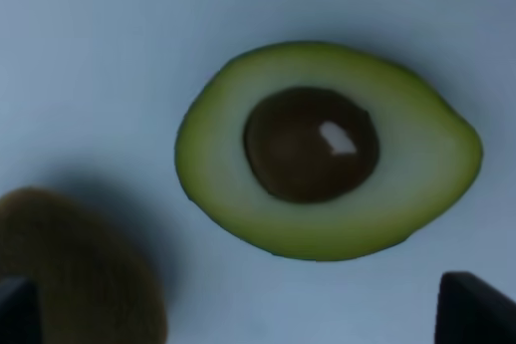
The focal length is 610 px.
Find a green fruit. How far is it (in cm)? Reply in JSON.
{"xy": [318, 150], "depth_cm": 19.2}
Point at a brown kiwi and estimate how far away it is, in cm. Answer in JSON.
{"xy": [99, 291], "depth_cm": 20.6}
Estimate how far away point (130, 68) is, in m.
0.235
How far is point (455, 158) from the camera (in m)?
0.197
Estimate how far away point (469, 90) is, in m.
0.235
